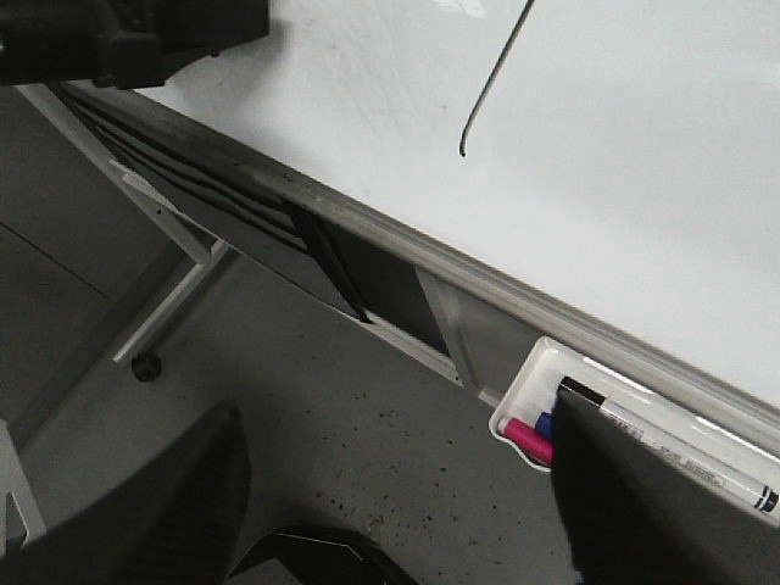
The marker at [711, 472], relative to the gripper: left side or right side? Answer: Easy: right.
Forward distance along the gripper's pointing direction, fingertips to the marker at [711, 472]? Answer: Around 8.3 inches forward.
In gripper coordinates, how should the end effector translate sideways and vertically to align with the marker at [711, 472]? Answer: The gripper should go 8.0 inches right and 6.9 inches down.
